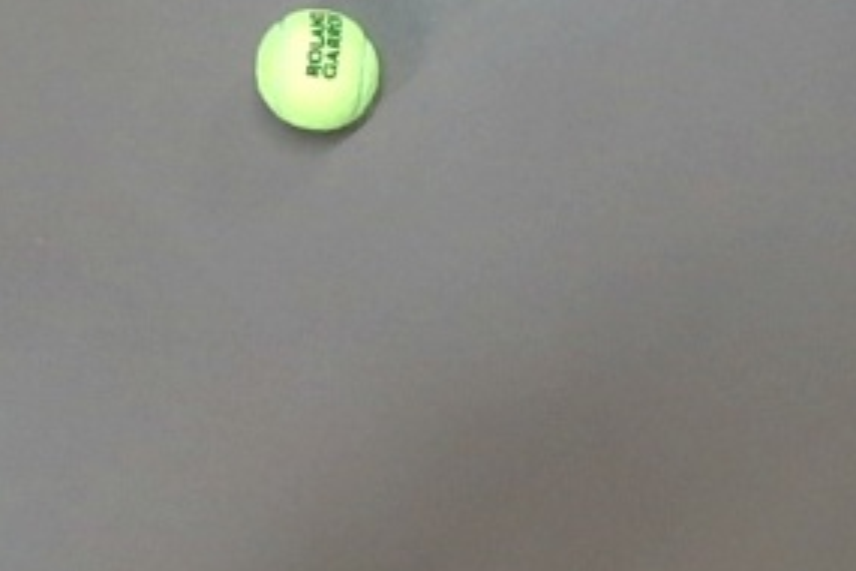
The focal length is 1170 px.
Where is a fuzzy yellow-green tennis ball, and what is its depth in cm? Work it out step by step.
Pixel: (316, 67)
Edge pixels: (256, 63), (379, 78)
Size in pixels = √((379 − 256)² + (78 − 63)²) = 124 px
True size ≈ 6.8 cm
Depth = focal length × true size ÷ size in pixels = 1170 × 6.8 ÷ 124 = 64.2 cm
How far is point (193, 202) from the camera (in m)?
0.705
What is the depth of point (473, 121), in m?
0.692
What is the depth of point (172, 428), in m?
0.728
